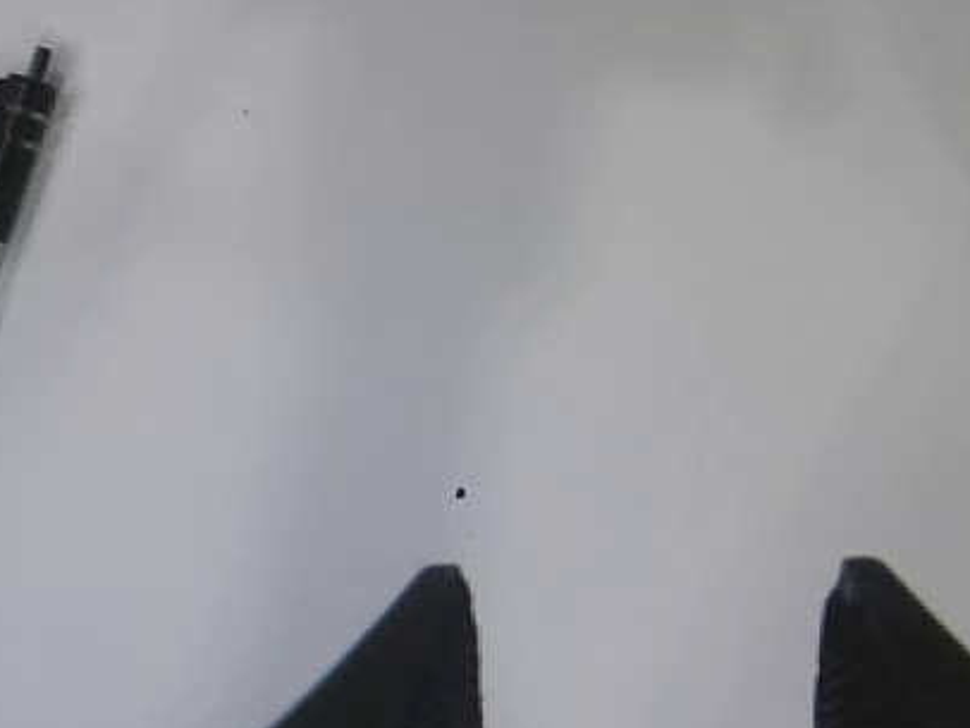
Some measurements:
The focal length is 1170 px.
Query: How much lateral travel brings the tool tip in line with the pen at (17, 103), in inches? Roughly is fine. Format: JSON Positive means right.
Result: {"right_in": -6}
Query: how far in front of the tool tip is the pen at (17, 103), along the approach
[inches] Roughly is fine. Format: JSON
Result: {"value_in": 8}
